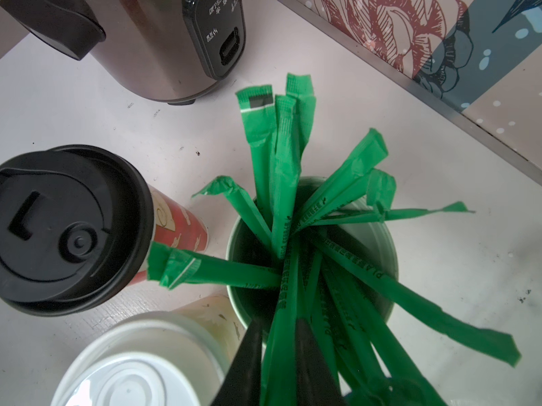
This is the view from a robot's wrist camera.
what depth is the black lid at (57, 224) at
Measure in m. Round it. Leave out the unit.
0.11
In which direction and by how much should the end effector translate sideways to align with the cup at (159, 361), in m? Round it. Leave out the unit. Use signs: + is left.
0.05
If the gripper were to line up with the black lid at (57, 224), would it shift left or right?
left
